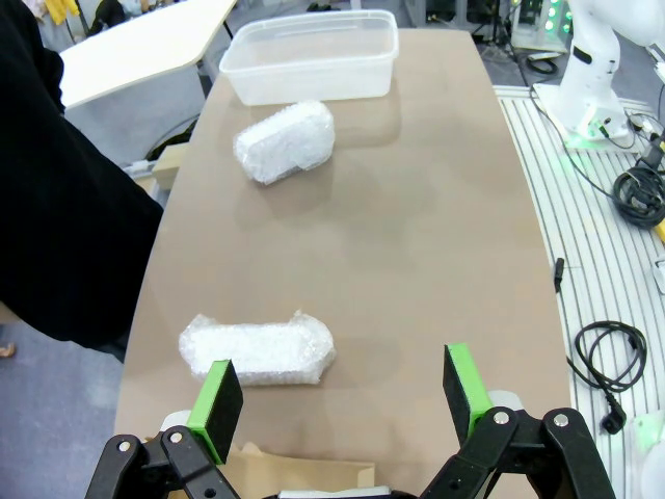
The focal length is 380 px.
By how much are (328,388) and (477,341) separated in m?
0.19

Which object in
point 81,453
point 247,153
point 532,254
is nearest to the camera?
point 532,254

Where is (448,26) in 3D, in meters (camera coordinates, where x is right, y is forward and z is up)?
(0.722, 2.064, 1.483)

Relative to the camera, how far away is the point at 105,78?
928 millimetres

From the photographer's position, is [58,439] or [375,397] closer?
[375,397]

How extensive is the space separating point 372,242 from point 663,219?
0.64 m

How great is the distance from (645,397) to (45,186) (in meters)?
1.01

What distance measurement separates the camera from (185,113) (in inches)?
84.06

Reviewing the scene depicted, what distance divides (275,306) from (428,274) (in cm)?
20.4

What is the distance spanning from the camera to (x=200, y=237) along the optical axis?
1.834ft

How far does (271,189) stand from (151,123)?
2058 mm

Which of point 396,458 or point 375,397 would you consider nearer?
point 396,458

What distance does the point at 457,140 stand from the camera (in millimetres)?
594

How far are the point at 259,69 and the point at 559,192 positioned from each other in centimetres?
62.8

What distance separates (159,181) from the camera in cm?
166.6

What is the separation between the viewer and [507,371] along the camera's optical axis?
40.8 centimetres

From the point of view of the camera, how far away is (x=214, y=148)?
0.66m

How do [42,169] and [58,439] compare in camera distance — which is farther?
[58,439]

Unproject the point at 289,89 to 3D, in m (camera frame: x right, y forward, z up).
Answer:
(-0.088, 0.651, 0.306)

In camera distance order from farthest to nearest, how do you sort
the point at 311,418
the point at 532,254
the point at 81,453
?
the point at 81,453 → the point at 532,254 → the point at 311,418

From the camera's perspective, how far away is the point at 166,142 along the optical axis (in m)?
1.97

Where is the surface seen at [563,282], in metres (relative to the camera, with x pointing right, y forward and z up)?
(0.401, 0.585, -0.047)

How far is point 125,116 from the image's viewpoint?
2.25 m
